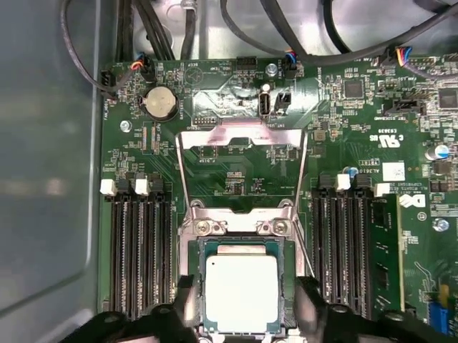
1. What width must the gripper clear to close on the chip located at 353,91?
1.2 centimeters
2. What is the direct line distance between the green motherboard located at 376,121 and the chip located at 353,91?
A) 8.6 centimeters
B) 4.5 centimeters
C) 1.2 centimeters
D) 2.4 centimeters
D) 2.4 centimeters
